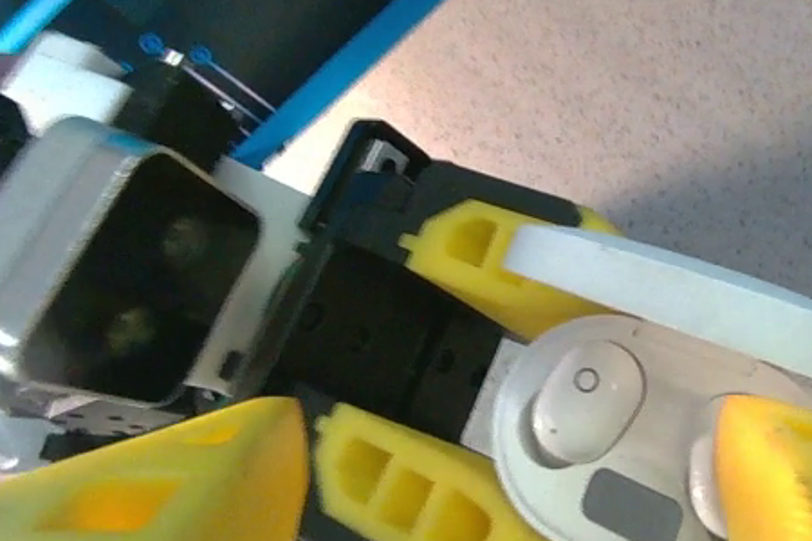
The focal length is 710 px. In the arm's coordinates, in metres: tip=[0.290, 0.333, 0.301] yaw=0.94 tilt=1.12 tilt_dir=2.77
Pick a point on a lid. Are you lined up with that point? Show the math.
Lid: at (695, 305)
Going straight down, the gripper lands at: (588, 470)
Error right in the picture ≈ 0.024 m
Error up in the picture ≈ 0.018 m
Picture right, in the arm's axes = (cos(yaw), sin(yaw)) = (cos(0.94), sin(0.94)) = (0.590, 0.808)
Picture up, in the arm's axes = (-sin(yaw), cos(yaw)) = (-0.808, 0.590)
Move = error right · picture right + error up · picture up = 0.024 · (0.590, 0.808) + 0.018 · (-0.808, 0.590) = (0.000, 0.030) m
New position = tip + move = (0.290, 0.333) + (0.000, 0.030) = (0.290, 0.363) m
Length of the move = √(0.000² + 0.030²) = 0.030 m
Lined up (within 0.02 m)? 0.030 ≥ 0.02, so no
